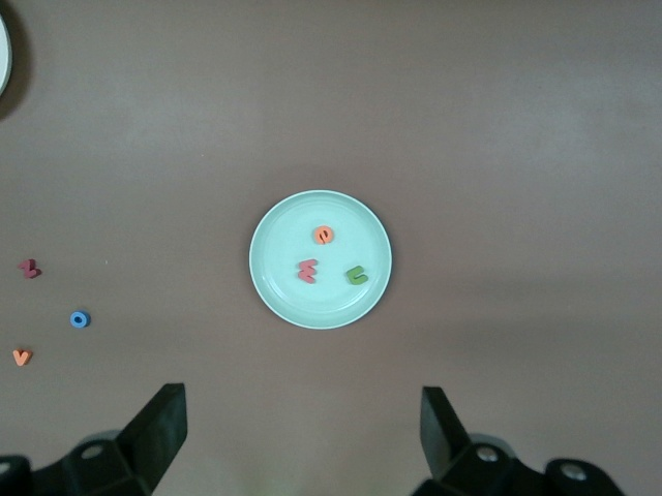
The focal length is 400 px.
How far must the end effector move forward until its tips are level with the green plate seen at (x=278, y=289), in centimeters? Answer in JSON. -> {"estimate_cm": 41.9}
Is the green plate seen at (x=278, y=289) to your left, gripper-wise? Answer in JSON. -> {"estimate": true}
